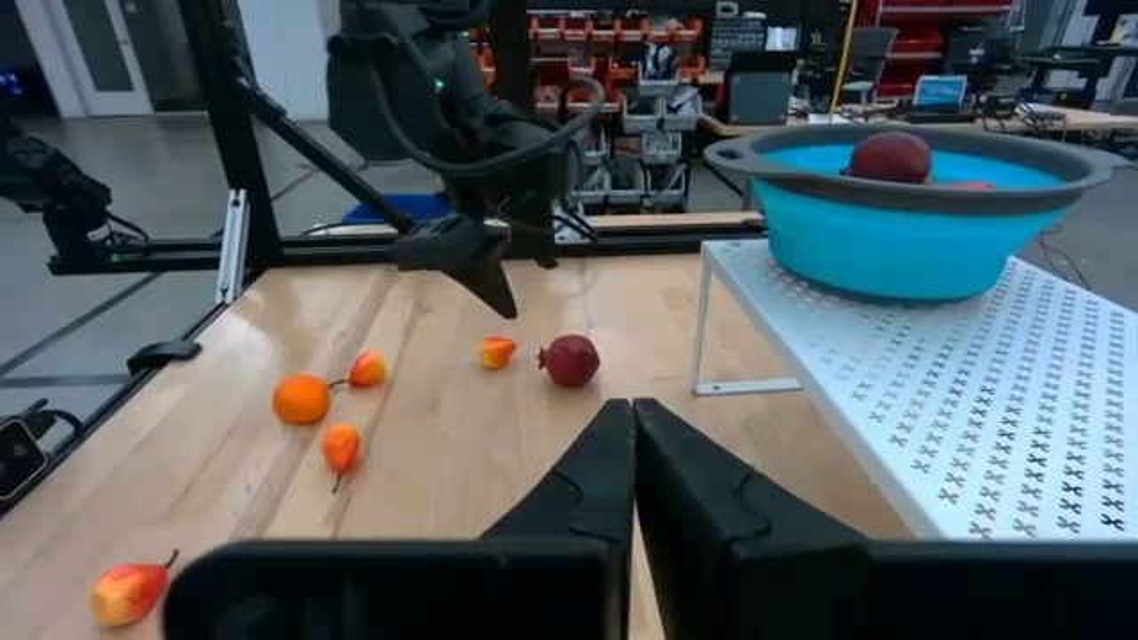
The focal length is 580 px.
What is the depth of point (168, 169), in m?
4.159
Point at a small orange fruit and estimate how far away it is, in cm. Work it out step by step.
Position in the image: (303, 399)
Edges: (301, 376), (301, 424)
Span in the image = 424 - 376 = 48 px
Real span ≈ 4.0 cm
Depth = focal length × real span / span in the image = 580 × 4.0 / 48 = 48.3 cm
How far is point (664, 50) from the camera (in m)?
2.163
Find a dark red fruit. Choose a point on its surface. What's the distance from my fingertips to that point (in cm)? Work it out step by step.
Where the fingertips would meet: at (629, 422), depth ≈ 10.9 cm
Dark red fruit: at (566, 358), depth ≈ 50.4 cm
Ahead = object depth - fingertip depth = 50.4 - 10.9 = 39.5 cm
Right of the fingertips ≈ -1.6 cm
Down from the fingertips ≈ 1.1 cm
Straight-line distance = √(ahead² + right² + down²) = √(39.5² + (-1.6)² + 1.1²) = 39.5 cm
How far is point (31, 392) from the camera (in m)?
1.993
